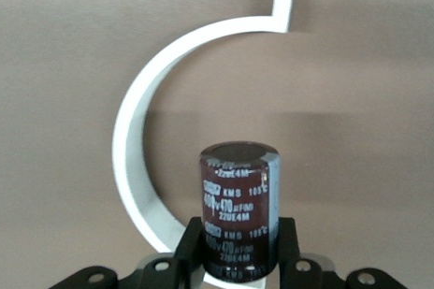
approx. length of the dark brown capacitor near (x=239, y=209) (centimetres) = 5.0
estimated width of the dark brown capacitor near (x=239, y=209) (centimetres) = 2.7
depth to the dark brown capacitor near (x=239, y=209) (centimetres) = 12.3
